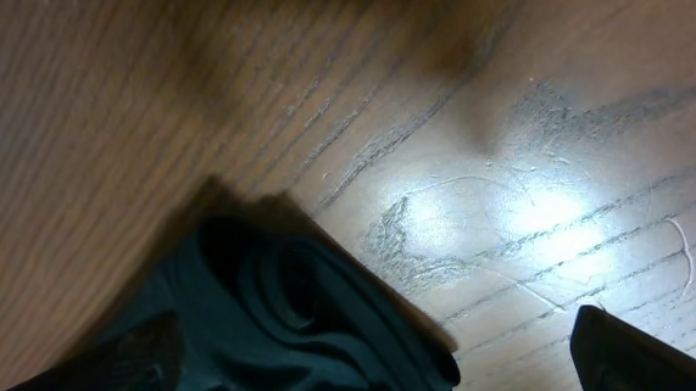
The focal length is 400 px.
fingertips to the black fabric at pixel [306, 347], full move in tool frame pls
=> 2.8 centimeters left, 5.5 centimeters down, 5.1 centimeters forward
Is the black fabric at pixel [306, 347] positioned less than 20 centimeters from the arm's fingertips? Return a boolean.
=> True
